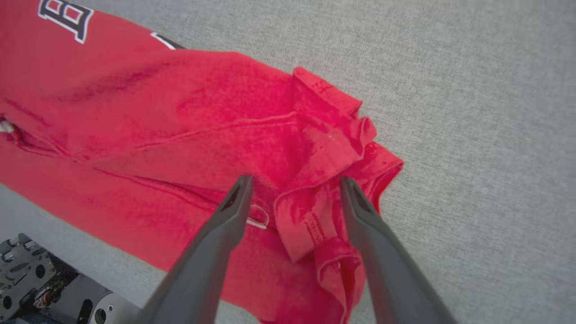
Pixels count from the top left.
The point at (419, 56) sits 129 millimetres from the camera.
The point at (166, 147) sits 136 millimetres from the camera.
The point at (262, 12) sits 144 millimetres from the camera.
